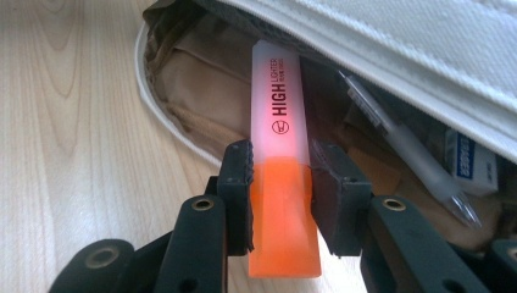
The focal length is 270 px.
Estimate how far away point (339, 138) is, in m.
0.139
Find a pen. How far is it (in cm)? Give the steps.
Location: (444, 188)
Edge pixels: (340, 71), (477, 226)
Apparent size = √((477 - 340)² + (226 - 71)²) = 207 px
Real size ≈ 9.9 cm
Distance from the camera = focal length × real size / apparent size = 270 × 9.9 / 207 = 12.9 cm
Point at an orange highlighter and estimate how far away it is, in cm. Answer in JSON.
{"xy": [284, 256], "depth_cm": 7.4}
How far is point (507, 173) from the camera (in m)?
0.128
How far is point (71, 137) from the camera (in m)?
0.148
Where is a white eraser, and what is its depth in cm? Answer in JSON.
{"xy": [468, 158], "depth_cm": 12.4}
